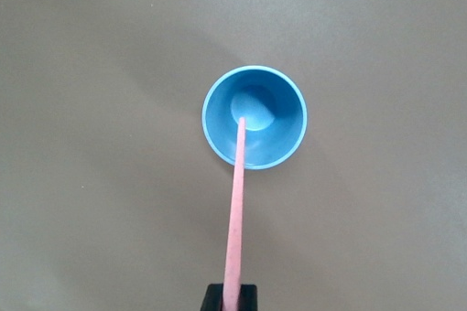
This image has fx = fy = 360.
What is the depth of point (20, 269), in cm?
41.3
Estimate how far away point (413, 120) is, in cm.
37.1
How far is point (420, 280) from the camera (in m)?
0.426
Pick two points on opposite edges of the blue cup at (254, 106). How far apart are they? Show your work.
Real span ≈ 7.9 cm
Endpoints: (254, 66), (254, 168)
Span in the image = 168 − 66 = 102 px
